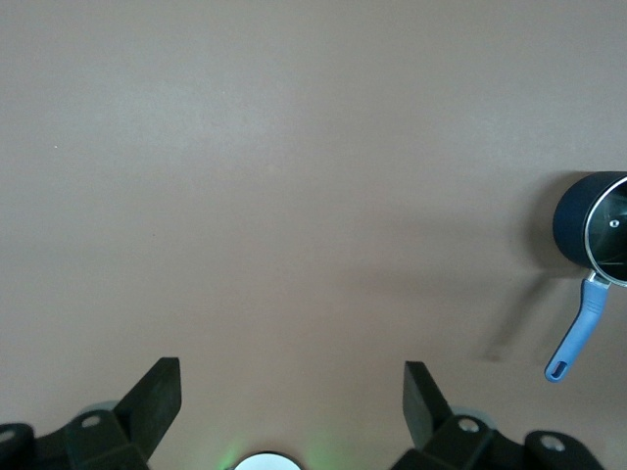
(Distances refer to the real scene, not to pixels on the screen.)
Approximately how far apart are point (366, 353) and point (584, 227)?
1.274 feet

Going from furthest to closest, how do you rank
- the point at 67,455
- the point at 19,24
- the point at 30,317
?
the point at 30,317 > the point at 19,24 > the point at 67,455

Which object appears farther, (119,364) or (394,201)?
(119,364)

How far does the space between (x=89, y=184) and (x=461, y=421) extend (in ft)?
2.197

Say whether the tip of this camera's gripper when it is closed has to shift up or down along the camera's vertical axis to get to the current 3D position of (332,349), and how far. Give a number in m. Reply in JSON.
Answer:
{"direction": "down", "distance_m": 0.131}

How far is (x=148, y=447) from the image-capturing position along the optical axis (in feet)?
0.401

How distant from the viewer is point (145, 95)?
58.8 centimetres

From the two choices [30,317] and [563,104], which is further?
[30,317]

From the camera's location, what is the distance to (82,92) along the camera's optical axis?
588 millimetres

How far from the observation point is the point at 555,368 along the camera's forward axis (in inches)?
22.75

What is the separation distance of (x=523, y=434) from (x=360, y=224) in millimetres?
500

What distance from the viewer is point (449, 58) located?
574mm

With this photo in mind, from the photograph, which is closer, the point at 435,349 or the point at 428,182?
the point at 428,182

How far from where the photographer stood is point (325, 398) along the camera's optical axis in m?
0.684

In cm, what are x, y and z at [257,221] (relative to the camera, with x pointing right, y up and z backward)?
(-9.7, 2.9, -62.4)

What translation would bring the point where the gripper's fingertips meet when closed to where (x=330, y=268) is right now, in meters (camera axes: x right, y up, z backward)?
(0.034, 0.013, -0.474)

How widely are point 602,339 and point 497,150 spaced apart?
1.265 feet

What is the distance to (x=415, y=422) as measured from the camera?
0.135 metres

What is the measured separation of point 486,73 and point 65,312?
0.802 meters

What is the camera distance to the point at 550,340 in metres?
0.659

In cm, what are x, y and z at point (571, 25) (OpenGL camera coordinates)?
(38.2, 32.0, -56.5)

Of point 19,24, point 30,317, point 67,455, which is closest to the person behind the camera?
point 67,455

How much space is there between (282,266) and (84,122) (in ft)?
1.278

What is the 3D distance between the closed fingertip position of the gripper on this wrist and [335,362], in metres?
0.532

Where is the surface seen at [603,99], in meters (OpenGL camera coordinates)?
(0.445, 0.217, -0.583)

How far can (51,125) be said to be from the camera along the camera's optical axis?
0.598 m

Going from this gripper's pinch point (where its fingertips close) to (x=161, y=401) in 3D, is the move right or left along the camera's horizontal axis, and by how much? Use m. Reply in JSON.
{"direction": "left", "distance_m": 0.044}
